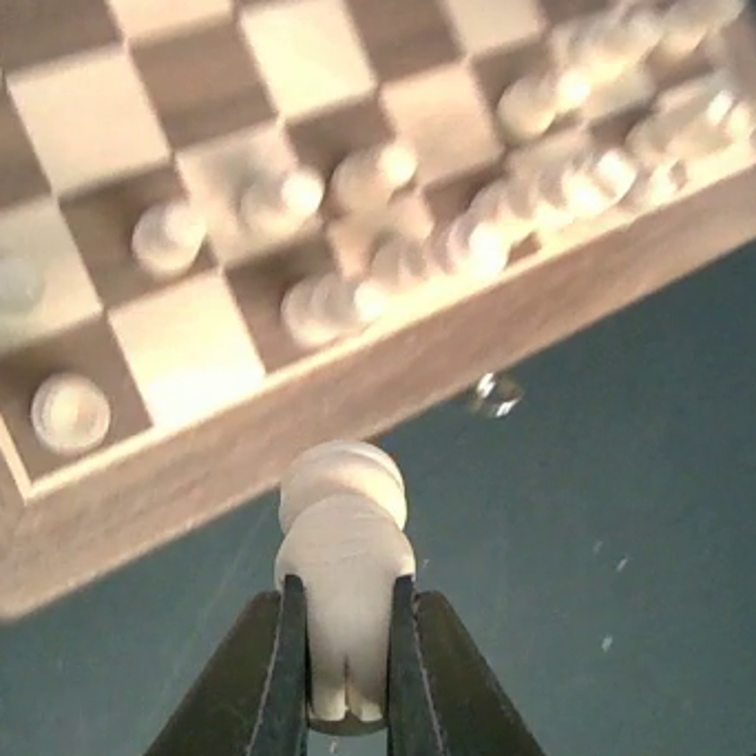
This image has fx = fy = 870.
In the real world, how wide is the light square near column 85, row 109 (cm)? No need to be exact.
3cm

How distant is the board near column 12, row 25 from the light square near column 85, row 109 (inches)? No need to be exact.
1in

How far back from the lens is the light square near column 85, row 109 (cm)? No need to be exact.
21cm

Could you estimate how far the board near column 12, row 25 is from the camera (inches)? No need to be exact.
8in

